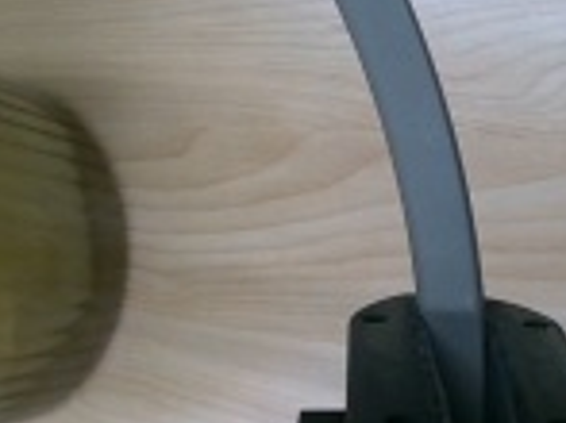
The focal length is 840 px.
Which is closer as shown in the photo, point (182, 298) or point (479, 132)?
point (479, 132)

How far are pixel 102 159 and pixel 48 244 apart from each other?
0.053 meters

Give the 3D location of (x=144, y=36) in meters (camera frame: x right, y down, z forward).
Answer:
(-0.061, -0.078, 0.401)

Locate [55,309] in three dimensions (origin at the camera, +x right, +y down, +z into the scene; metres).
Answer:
(-0.100, 0.045, 0.384)

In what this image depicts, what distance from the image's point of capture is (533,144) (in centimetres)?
30.1

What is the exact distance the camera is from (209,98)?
378 mm

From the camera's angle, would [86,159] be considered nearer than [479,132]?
No

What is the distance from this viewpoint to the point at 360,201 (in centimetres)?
33.6

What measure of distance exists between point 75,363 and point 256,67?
0.531 ft

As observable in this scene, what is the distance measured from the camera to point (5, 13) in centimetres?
44.8

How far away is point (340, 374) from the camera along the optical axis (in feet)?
1.095

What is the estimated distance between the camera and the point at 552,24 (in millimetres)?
302

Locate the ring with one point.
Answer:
[410,140]

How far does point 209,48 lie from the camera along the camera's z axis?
38.1 cm

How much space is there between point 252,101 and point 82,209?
9.4 cm

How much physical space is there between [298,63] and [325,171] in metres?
0.047

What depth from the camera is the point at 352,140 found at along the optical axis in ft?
1.115

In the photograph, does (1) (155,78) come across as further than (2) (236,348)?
Yes
